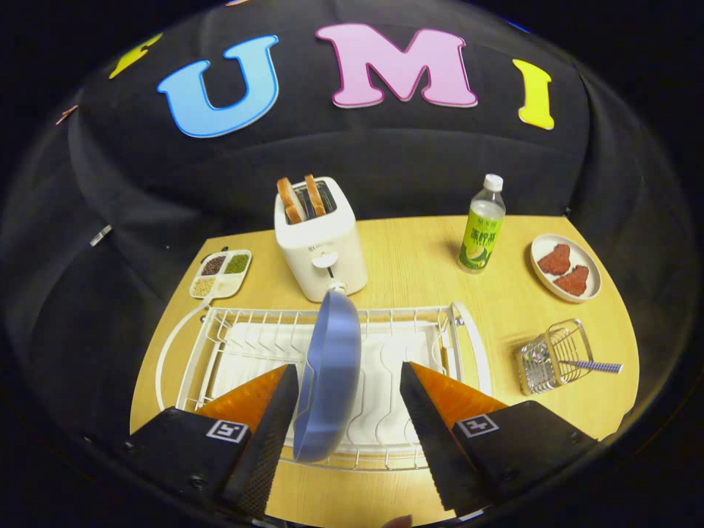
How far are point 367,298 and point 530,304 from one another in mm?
312

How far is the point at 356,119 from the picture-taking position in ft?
1.489

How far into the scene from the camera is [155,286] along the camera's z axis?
65.8 centimetres

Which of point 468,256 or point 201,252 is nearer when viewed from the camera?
point 468,256

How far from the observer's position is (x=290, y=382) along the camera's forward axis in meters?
0.118

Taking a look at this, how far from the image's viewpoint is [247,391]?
9.7cm

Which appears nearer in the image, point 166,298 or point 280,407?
point 280,407

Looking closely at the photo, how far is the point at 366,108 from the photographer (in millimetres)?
432

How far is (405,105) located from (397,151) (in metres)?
0.139

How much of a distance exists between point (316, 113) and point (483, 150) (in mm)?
436

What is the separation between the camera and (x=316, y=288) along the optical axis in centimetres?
38.9

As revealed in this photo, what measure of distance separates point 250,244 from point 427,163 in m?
0.515

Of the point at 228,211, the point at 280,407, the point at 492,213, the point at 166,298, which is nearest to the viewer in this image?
the point at 280,407

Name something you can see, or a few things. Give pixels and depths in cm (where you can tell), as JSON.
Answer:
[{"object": "white dish rack", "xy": [254, 339], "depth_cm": 36.2}, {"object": "upright plate", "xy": [329, 374]}, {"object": "spoon", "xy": [589, 364]}, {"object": "wire basket", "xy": [553, 357]}]

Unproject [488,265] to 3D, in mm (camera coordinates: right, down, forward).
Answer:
(281, 0, 439)

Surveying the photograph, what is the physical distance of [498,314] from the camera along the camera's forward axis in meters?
0.352

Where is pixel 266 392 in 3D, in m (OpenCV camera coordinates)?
(-0.043, 0.073, 0.098)

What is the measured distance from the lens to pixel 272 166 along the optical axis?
0.536 meters
